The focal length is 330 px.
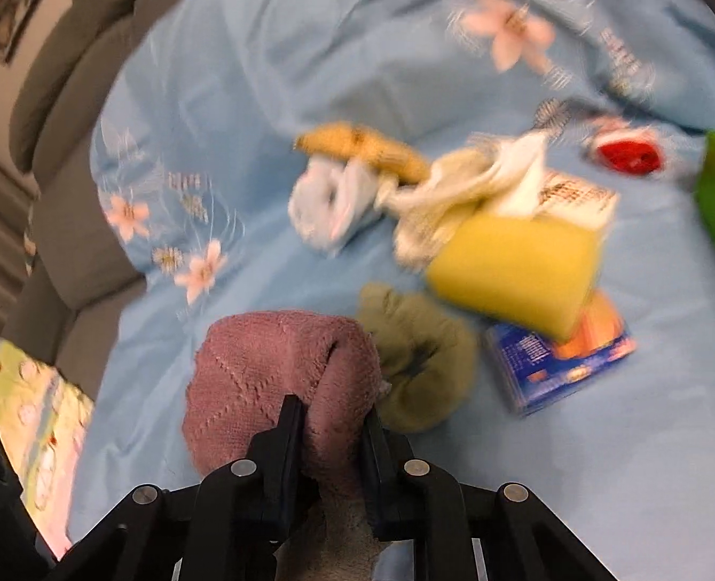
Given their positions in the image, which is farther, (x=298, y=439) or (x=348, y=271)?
(x=348, y=271)

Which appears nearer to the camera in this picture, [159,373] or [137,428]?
[137,428]

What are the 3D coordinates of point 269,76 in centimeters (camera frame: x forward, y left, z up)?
(30.1, 9.1, 24.2)

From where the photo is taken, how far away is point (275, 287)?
33.2 centimetres

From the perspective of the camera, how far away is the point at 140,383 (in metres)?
0.344

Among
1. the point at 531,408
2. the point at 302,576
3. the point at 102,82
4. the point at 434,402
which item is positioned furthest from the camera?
the point at 102,82

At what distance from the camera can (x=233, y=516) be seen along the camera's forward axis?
0.176 feet

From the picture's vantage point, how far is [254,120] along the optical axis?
33.7cm

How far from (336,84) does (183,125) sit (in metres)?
0.219

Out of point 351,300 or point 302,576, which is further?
point 351,300

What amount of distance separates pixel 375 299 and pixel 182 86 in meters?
0.374

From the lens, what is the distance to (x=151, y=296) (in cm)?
46.3

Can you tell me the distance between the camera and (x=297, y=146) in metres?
0.301

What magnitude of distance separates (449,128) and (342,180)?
0.475 ft

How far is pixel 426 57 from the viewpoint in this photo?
10.09 inches

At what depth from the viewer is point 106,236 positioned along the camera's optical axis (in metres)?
0.495

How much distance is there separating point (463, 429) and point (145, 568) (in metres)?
0.169

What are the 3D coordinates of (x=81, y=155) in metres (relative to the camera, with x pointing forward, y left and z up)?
(0.452, 0.550, 0.299)

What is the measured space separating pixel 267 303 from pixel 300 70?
25.6 cm

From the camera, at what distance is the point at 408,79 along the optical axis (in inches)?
10.88

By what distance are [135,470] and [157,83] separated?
0.494 m

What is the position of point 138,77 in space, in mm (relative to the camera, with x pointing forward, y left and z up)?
(323, 304, 324)

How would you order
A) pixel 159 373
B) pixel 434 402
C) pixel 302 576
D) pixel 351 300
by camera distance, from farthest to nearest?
1. pixel 159 373
2. pixel 351 300
3. pixel 434 402
4. pixel 302 576
